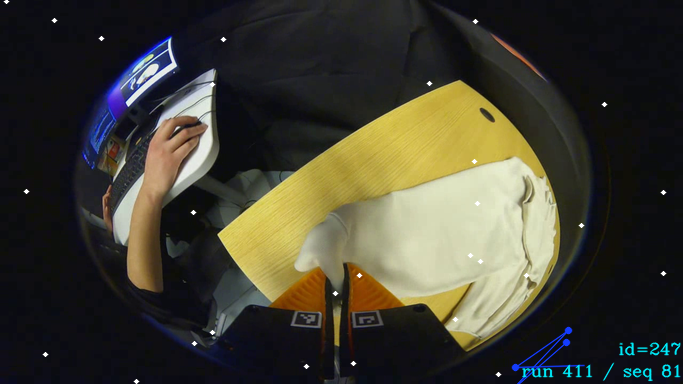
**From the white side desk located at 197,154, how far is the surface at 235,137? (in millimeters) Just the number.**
698

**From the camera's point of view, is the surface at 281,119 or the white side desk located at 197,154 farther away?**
surface at 281,119

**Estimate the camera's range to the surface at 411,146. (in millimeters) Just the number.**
234

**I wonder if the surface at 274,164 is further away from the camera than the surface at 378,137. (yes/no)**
Yes.

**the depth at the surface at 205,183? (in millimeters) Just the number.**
547

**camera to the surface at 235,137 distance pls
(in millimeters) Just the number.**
742

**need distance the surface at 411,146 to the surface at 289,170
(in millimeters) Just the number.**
960

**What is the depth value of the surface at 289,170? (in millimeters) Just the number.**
1078

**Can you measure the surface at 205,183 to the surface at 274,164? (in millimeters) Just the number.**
527

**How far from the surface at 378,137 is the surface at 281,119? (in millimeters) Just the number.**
712

